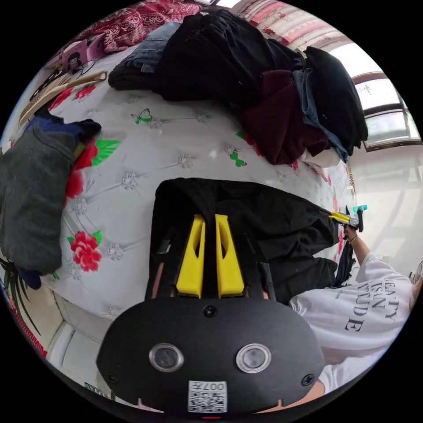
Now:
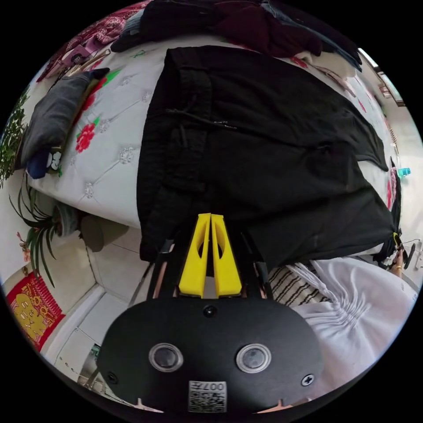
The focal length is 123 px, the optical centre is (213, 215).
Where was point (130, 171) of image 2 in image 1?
hidden
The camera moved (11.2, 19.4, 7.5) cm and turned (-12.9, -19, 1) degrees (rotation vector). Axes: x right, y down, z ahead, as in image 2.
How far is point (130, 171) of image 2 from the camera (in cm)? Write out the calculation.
Match in image 1: hidden, so can't triangulate
Depth by eye ≈ 16.2 cm
